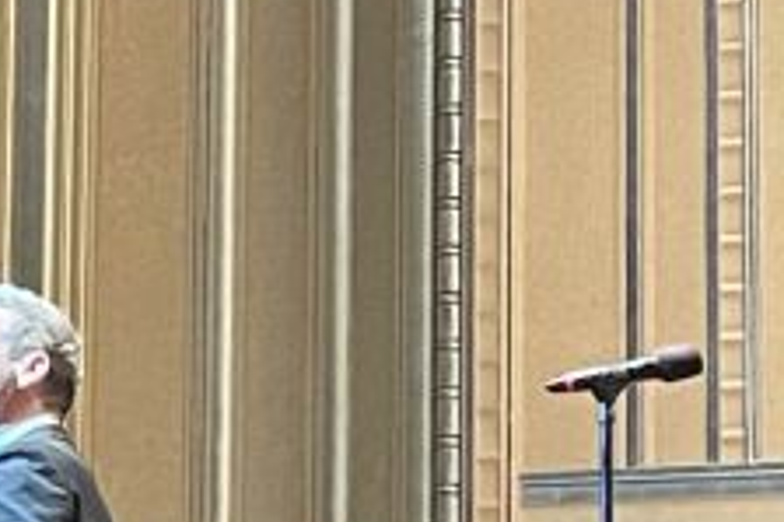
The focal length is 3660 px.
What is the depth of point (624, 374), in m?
6.98
